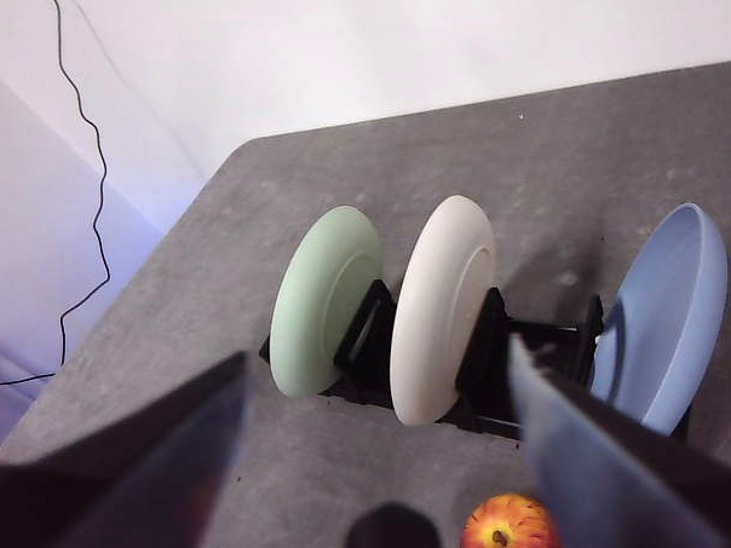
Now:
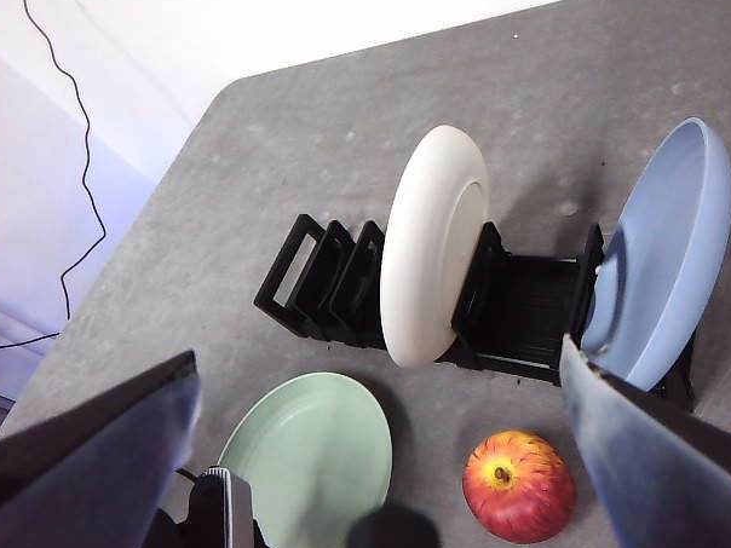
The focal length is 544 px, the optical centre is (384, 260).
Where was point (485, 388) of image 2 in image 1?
[484, 452]
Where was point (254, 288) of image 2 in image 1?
[257, 338]
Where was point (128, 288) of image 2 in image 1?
[130, 332]
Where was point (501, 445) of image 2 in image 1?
[500, 508]
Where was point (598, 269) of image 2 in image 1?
[598, 338]
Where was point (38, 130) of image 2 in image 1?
[54, 173]
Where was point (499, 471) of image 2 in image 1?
[497, 534]
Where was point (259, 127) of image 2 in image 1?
[272, 184]
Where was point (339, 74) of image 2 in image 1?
[352, 140]
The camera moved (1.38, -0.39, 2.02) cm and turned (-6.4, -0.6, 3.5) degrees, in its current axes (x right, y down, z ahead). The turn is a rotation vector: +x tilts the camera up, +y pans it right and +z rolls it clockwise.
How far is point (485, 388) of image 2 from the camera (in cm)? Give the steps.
In image 1: (484, 452)
Lens distortion: small
Without the rotation = (484, 452) rotated by (6.4, 0.6, -3.5) degrees = (496, 380)
Parallax in x = 496 - 485 = 11 px
Pixels from centre = 496 - 384 = 112 px
Depth = (focal length · move right - pixels from centre · move ahead) / parallax = (544 · 1.38 - 112 · 2.02) / 11 = (750.72 - 226.24) / 11 = 524.48 / 11 = 47.7 cm
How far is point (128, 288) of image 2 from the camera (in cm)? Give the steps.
In image 1: (130, 332)
Lens distortion: small
Without the rotation = (130, 332) rotated by (6.4, 0.6, -3.5) degrees = (142, 286)
Parallax in x = 142 - 128 = 14 px
Pixels from centre = 142 - 384 = -242 px
Depth = (focal length · move right - pixels from centre · move ahead) / parallax = (544 · 1.38 - (-242) · 2.02) / 14 = (750.72 - (-488.84)) / 14 = 1239.56 / 14 = 88.5 cm
